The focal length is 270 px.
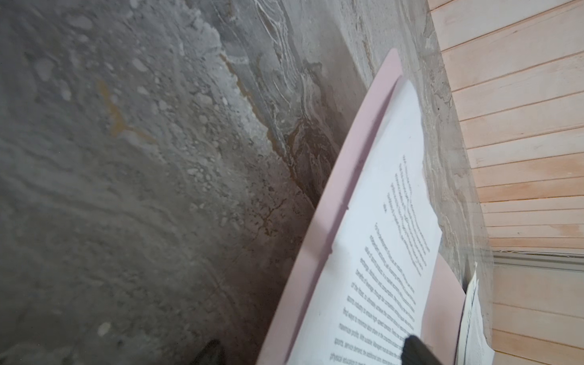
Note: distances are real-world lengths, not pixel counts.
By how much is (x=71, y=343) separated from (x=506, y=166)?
0.708 metres

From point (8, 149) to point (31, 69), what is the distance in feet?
0.066

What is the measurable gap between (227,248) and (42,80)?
0.072 m

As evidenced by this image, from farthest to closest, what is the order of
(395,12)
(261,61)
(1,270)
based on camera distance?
(395,12) > (261,61) > (1,270)

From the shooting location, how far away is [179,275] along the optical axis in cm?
9.7

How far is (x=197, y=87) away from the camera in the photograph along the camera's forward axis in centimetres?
10.8

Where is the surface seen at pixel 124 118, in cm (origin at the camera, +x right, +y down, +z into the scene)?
(-5.2, -1.9, 9.0)

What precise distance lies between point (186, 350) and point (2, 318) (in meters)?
0.049

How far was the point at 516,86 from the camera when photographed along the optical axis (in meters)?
0.425

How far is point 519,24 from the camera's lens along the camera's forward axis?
0.363 m

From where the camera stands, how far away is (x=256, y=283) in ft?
0.395

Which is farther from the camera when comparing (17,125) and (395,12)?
(395,12)

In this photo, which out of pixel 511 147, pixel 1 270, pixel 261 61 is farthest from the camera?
pixel 511 147

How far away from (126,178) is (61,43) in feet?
0.121

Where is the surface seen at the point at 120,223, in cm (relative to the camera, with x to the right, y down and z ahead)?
(-5.2, 1.2, 8.6)

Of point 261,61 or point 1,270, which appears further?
point 261,61

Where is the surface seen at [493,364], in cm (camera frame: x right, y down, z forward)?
(57.2, 48.1, 68.4)

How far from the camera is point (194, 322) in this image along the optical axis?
0.099 m

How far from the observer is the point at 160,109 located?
0.098m

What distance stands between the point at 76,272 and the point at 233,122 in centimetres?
7.1

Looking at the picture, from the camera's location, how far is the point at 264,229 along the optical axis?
0.126 m

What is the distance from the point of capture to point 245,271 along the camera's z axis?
4.59 inches

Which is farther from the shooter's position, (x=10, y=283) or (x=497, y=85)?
(x=497, y=85)
